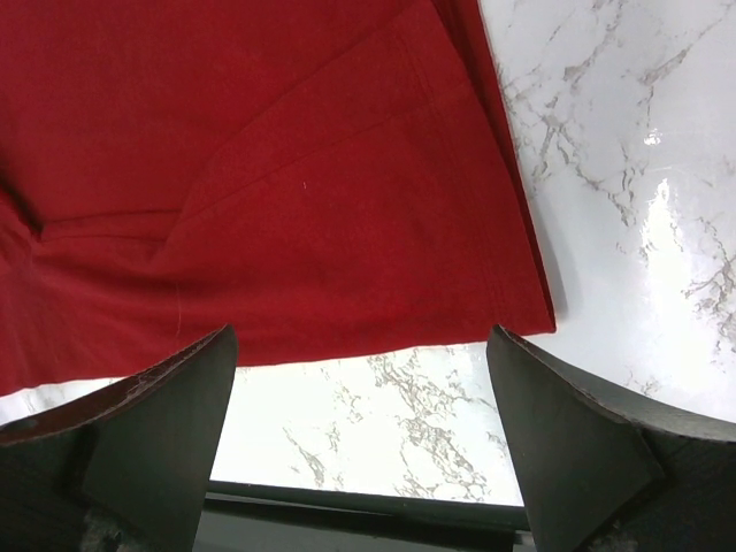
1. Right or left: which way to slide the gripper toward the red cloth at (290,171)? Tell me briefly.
Hmm, left.
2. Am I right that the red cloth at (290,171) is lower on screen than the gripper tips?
No.
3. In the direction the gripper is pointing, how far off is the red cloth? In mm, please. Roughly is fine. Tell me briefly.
Roughly 121 mm ahead of the tips.
